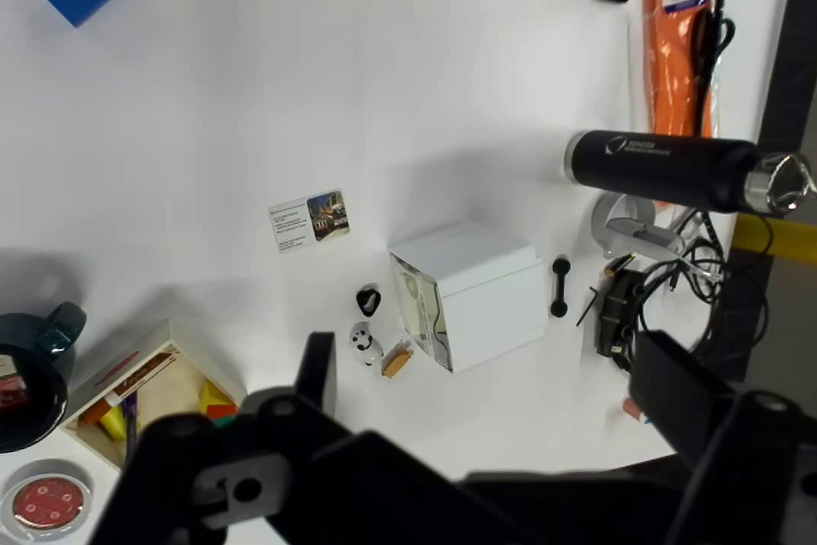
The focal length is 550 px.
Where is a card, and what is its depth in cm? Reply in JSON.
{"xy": [308, 220], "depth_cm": 61.4}
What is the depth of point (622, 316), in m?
0.775
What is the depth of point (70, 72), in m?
0.496
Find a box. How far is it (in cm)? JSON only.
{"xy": [470, 273], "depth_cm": 54.6}
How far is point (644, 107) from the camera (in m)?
0.731
